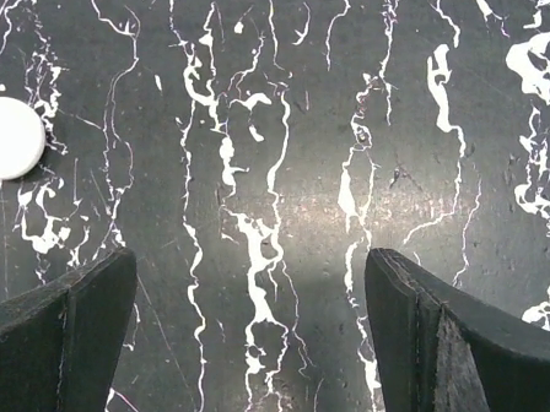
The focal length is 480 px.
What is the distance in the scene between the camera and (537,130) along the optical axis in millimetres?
273

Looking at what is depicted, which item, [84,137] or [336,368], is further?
[84,137]

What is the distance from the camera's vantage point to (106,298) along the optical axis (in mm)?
121

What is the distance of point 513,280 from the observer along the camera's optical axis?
0.27 m

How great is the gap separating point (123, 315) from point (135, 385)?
16.2 cm

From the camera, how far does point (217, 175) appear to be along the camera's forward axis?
28.6 centimetres

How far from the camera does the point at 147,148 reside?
0.956 ft

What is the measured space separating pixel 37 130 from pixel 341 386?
0.23m

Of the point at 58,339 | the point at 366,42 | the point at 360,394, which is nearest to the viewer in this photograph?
the point at 58,339

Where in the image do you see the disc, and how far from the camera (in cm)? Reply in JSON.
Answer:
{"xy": [3, 137], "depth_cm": 28.4}

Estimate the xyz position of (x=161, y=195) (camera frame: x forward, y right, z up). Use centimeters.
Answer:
(28.7, -6.7, 0.6)

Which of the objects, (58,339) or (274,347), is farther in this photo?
(274,347)

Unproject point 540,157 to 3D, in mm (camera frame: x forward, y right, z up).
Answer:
(271, 150, 27)

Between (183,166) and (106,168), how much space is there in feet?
0.16

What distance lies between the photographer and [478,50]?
0.28 m

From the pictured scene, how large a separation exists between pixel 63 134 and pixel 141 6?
0.09 m

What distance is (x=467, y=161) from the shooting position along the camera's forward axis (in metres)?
0.27

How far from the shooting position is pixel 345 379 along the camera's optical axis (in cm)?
26.7
